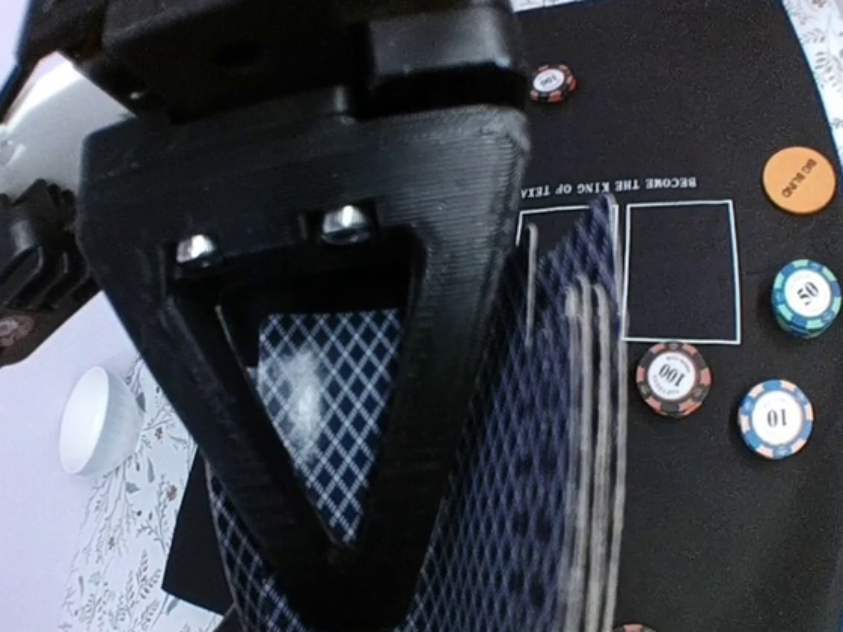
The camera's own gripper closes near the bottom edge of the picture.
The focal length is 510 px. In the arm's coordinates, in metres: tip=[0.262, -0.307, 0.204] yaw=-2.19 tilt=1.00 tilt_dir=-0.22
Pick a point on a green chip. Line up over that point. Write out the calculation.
Green chip: pixel (807, 296)
Spot straight below the gripper: (386, 609)
Error right in the picture ≈ 0.153 m
Error up in the picture ≈ 0.120 m
Picture right, in the arm's axes = (cos(yaw), sin(yaw)) = (cos(-2.19), sin(-2.19)) = (-0.580, -0.814)
Picture up, in the arm's axes = (-sin(yaw), cos(yaw)) = (0.814, -0.580)
Move = error right · picture right + error up · picture up = 0.153 · (-0.580, -0.814) + 0.120 · (0.814, -0.580) = (0.009, -0.194) m
Goal = tip + move = (0.262, -0.307) + (0.009, -0.194) = (0.271, -0.501) m
Length of the move = √(0.009² + (-0.194)²) = 0.194 m
Lined up to begin with (within 0.02 m)? 0.194 ≥ 0.02, so no
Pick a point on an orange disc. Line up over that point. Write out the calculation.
Orange disc: pixel (797, 178)
Spot straight below the gripper: (386, 609)
Error right in the picture ≈ 0.185 m
Error up in the picture ≈ 0.203 m
Picture right, in the arm's axes = (cos(yaw), sin(yaw)) = (cos(-2.19), sin(-2.19)) = (-0.580, -0.814)
Picture up, in the arm's axes = (-sin(yaw), cos(yaw)) = (0.814, -0.580)
Move = error right · picture right + error up · picture up = 0.185 · (-0.580, -0.814) + 0.203 · (0.814, -0.580) = (0.058, -0.268) m
Goal = tip + move = (0.262, -0.307) + (0.058, -0.268) = (0.320, -0.575) m
Length of the move = √(0.058² + (-0.268)²) = 0.274 m
Lined up to begin with (within 0.02 m)? 0.274 ≥ 0.02, so no
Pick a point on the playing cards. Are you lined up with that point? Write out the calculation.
Playing cards: pixel (510, 507)
Spot straight below the gripper: (386, 609)
Error right in the picture ≈ 0.035 m
Error up in the picture ≈ 0.015 m
Picture right, in the arm's axes = (cos(yaw), sin(yaw)) = (cos(-2.19), sin(-2.19)) = (-0.580, -0.814)
Picture up, in the arm's axes = (-sin(yaw), cos(yaw)) = (0.814, -0.580)
Move = error right · picture right + error up · picture up = 0.035 · (-0.580, -0.814) + 0.015 · (0.814, -0.580) = (-0.008, -0.037) m
Goal = tip + move = (0.262, -0.307) + (-0.008, -0.037) = (0.254, -0.344) m
Length of the move = √((-0.008)² + (-0.037)²) = 0.038 m
Lined up (within 0.02 m)? 0.038 ≥ 0.02, so no
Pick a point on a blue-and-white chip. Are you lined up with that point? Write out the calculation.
Blue-and-white chip: pixel (777, 418)
Spot straight below the gripper: (386, 609)
Error right in the picture ≈ 0.119 m
Error up in the picture ≈ 0.063 m
Picture right, in the arm's axes = (cos(yaw), sin(yaw)) = (cos(-2.19), sin(-2.19)) = (-0.580, -0.814)
Picture up, in the arm's axes = (-sin(yaw), cos(yaw)) = (0.814, -0.580)
Move = error right · picture right + error up · picture up = 0.119 · (-0.580, -0.814) + 0.063 · (0.814, -0.580) = (-0.018, -0.133) m
Goal = tip + move = (0.262, -0.307) + (-0.018, -0.133) = (0.244, -0.440) m
Length of the move = √((-0.018)² + (-0.133)²) = 0.134 m
Lined up (within 0.02 m)? 0.134 ≥ 0.02, so no
